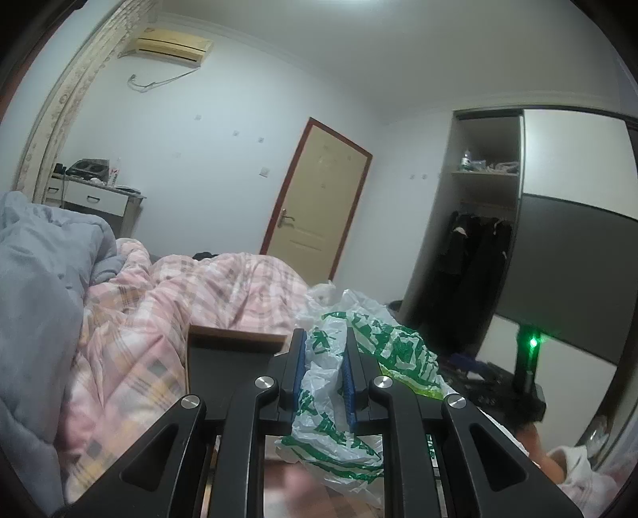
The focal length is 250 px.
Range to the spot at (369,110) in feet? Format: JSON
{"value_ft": 8.2}
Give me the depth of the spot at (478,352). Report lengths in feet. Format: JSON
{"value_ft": 3.0}
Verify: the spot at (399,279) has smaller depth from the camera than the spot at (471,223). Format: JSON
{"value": false}
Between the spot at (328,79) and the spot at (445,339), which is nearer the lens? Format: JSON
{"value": "spot at (445,339)"}
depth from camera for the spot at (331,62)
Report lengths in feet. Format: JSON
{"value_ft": 6.2}
